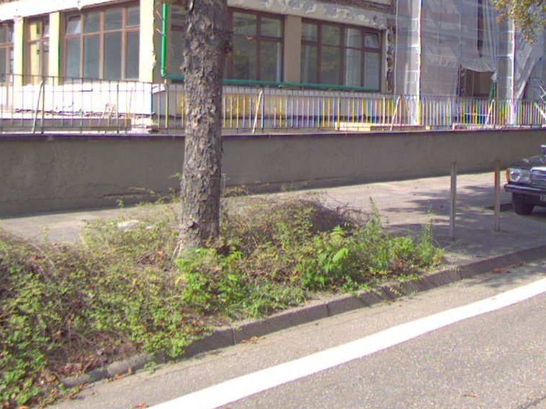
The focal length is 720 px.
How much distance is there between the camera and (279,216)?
7488mm

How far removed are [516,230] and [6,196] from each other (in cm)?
641

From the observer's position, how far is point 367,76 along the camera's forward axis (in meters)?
30.4

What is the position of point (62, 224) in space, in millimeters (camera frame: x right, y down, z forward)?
(-2446, 214, 8406)

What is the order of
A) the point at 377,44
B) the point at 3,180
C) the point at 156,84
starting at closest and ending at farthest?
the point at 3,180
the point at 156,84
the point at 377,44

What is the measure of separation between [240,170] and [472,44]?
2190cm

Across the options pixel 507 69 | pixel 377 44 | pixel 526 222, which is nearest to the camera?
pixel 526 222

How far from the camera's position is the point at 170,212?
21.8ft

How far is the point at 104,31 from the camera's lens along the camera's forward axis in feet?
76.1

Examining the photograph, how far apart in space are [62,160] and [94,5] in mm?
15818

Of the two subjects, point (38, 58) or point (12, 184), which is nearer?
point (12, 184)

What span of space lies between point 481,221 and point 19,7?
2258 cm

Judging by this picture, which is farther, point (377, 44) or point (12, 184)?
point (377, 44)

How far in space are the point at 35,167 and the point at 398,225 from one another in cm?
469

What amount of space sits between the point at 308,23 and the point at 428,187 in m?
14.9

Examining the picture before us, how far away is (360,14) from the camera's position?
27.7m

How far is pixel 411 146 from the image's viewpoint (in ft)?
49.2

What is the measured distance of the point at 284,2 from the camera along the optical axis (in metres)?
24.6

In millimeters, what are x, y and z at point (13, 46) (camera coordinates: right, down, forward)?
(-10171, -5964, 27483)

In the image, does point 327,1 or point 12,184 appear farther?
point 327,1

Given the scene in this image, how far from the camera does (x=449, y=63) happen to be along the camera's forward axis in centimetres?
2950

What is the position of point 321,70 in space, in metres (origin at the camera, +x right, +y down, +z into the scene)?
(1.81, -4.82, 26.67)

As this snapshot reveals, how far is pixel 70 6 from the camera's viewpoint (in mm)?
24266
